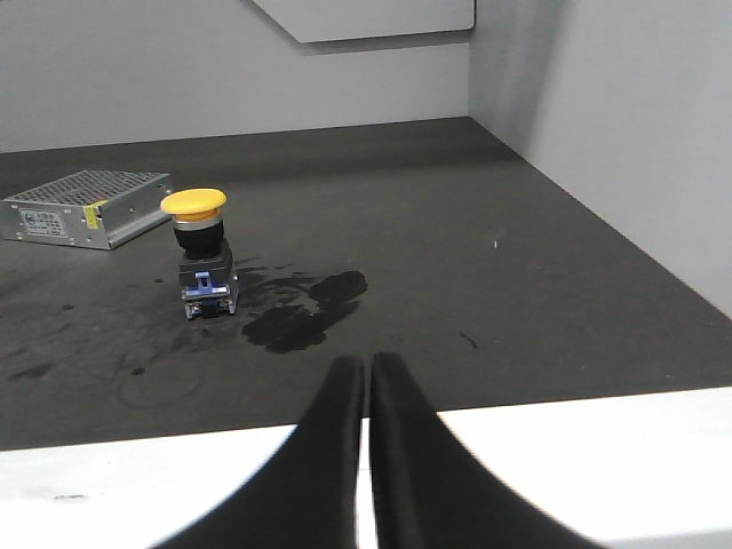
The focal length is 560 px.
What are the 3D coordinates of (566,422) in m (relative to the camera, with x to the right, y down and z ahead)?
(0.080, 0.066, 0.227)

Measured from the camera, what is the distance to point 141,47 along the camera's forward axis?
2.821 feet

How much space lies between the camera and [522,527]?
0.204 feet

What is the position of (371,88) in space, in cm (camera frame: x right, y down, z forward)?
(1.0, -26.8, 90.5)

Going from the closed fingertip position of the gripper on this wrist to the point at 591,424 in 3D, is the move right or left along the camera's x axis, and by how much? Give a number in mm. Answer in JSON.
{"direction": "right", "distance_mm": 89}

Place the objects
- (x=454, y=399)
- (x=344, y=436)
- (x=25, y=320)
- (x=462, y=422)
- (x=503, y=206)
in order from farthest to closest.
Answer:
(x=503, y=206) → (x=25, y=320) → (x=454, y=399) → (x=462, y=422) → (x=344, y=436)

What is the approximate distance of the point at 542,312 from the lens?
338 millimetres

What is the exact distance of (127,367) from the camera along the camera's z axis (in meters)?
0.318

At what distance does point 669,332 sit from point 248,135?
2.408 feet

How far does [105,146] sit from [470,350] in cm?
78.3

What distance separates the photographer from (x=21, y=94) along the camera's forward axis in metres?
0.884

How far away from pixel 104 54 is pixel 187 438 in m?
0.808

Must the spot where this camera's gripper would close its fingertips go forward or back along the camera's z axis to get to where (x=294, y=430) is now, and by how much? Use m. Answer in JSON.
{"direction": "back", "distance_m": 0.033}

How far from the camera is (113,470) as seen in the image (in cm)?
21.4

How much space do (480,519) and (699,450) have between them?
18.8 cm

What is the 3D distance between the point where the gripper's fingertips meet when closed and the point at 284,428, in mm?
116

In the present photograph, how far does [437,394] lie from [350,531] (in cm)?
21.9

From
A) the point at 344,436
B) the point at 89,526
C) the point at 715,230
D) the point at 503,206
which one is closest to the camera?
the point at 344,436

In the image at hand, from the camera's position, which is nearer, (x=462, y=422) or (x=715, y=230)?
(x=462, y=422)

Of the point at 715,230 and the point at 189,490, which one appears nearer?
the point at 189,490

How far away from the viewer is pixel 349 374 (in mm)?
105

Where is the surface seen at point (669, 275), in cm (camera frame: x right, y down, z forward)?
(19.7, 1.2, 36.8)

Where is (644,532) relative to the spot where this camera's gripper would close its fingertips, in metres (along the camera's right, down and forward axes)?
(0.089, 0.058, 0.062)

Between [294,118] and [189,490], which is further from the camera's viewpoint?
[294,118]

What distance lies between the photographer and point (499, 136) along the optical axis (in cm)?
75.0

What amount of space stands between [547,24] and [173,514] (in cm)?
54.0

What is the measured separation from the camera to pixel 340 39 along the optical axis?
0.851m
